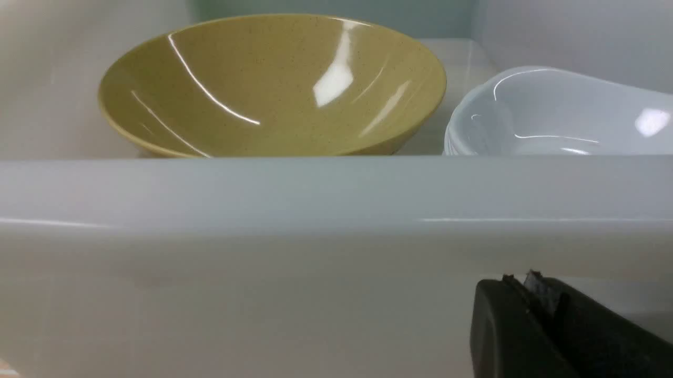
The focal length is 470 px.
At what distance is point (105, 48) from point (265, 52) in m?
0.122

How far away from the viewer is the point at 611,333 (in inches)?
3.48

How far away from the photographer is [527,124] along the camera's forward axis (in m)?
0.259

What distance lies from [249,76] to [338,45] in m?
0.079

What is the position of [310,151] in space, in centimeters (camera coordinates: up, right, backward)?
(3.3, -2.2, -36.2)

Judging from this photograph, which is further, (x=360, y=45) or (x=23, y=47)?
(x=360, y=45)

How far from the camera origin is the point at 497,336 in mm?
92

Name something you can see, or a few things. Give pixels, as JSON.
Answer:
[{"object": "white box", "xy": [315, 210]}]

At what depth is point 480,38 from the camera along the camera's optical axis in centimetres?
54.9

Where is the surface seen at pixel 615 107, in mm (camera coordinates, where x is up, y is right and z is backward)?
(46, 146, -251)

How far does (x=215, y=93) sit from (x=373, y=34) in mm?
136

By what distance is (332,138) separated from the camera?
14.65 inches

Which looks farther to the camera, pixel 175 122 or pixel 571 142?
pixel 175 122

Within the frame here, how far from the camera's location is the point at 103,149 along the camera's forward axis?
0.349 m

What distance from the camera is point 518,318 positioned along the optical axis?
94mm

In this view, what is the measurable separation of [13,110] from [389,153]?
210mm

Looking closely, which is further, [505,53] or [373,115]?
[505,53]

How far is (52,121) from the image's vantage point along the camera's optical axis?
0.296 meters
